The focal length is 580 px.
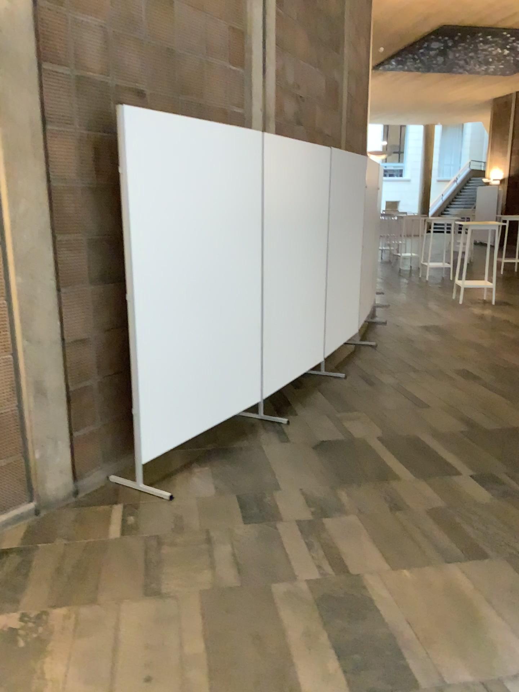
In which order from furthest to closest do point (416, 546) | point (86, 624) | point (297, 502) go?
point (297, 502)
point (416, 546)
point (86, 624)

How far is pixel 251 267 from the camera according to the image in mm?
3781

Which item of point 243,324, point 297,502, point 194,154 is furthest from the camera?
point 243,324

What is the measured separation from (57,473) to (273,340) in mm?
1819

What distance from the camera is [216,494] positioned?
3.04 m

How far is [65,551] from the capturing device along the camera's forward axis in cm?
255

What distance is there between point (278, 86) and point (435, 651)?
3864 mm

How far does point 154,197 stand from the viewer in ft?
9.51

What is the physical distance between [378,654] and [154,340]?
71.3 inches

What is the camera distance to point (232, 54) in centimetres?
375

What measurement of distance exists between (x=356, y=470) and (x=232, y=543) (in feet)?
3.30

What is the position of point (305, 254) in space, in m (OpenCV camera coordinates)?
(0.35, -0.71, 4.55)

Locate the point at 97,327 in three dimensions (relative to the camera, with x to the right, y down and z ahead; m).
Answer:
(-0.87, -0.09, 3.06)

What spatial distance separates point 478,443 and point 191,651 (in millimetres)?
2401

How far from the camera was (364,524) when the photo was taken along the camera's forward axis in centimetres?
275

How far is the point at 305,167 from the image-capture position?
14.4 ft

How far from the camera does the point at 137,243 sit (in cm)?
286

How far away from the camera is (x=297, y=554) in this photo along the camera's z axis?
252cm

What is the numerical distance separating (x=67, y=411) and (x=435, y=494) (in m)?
1.95

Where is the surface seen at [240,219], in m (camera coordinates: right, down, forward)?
(-0.13, -0.78, 3.61)

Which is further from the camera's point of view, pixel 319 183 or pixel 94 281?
pixel 319 183

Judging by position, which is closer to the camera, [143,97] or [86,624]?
[86,624]

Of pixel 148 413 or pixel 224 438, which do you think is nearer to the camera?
pixel 148 413
